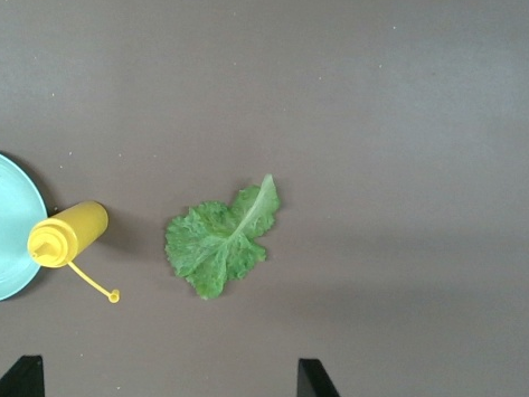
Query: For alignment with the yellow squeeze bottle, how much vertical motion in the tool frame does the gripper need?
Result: 0.9 cm up.
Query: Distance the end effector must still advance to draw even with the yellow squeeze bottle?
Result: 23.5 cm.
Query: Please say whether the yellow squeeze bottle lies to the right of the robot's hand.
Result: Nope.
